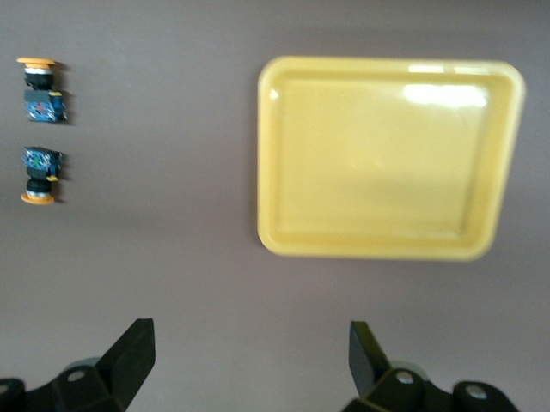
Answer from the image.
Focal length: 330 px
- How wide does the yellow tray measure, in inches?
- 13.5 inches
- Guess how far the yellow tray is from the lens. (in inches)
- 18.5 inches
